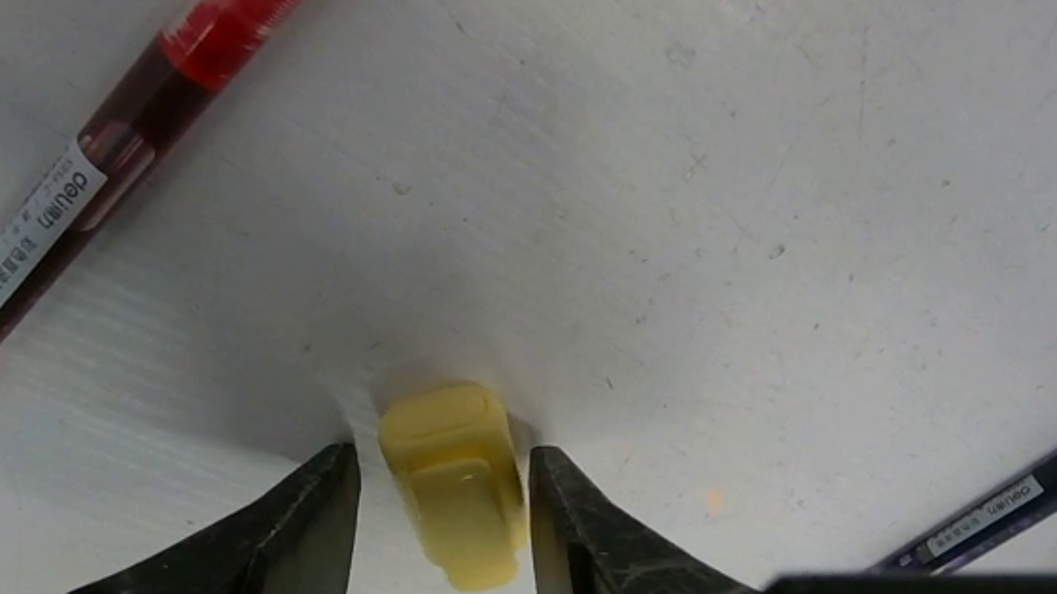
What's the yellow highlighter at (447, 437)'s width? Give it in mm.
22 mm or so.
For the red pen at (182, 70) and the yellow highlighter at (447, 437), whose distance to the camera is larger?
Farther: the yellow highlighter
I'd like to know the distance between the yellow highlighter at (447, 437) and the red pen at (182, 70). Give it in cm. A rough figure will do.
It's about 7 cm.
